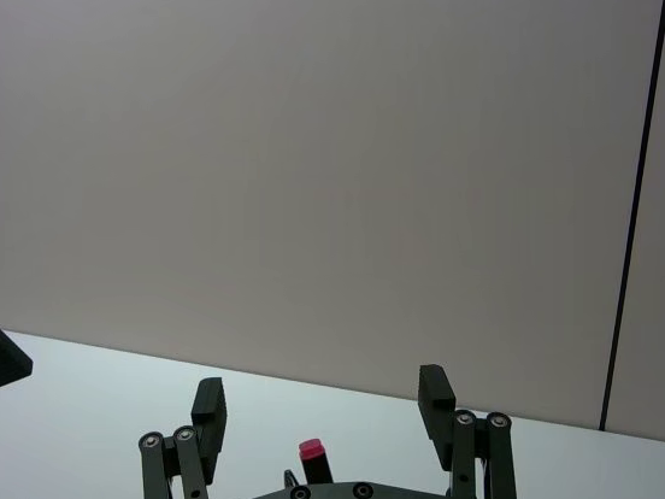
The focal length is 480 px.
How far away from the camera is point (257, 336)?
0.570 metres

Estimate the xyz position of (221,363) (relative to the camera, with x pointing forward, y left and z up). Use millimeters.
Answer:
(609, 144, -147)

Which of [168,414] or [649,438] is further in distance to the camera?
[168,414]

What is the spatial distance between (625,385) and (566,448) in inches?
3.07

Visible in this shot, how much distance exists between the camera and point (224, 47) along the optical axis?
17.35 inches

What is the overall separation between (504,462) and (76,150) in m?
0.572

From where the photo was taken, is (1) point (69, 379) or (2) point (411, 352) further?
(1) point (69, 379)

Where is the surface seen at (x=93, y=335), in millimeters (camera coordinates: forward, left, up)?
(680, 352, -127)

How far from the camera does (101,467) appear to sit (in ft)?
1.494

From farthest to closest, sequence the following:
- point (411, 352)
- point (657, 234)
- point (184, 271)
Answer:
point (184, 271), point (411, 352), point (657, 234)

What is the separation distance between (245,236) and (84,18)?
0.280 m

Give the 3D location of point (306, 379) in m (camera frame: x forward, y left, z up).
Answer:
(0.565, 0.031, -0.154)

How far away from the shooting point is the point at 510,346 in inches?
18.11

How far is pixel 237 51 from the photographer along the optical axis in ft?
1.435

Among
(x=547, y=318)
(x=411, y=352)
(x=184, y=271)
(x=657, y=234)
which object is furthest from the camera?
(x=184, y=271)

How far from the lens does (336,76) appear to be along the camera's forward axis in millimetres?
417

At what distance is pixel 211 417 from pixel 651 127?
36.7cm

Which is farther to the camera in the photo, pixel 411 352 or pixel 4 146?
pixel 4 146

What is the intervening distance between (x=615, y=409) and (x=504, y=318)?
0.129 metres

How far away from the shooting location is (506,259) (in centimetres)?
42.8

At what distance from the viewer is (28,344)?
670mm

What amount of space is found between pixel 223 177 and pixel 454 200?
23.7 cm

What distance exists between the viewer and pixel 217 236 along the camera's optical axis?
0.532m
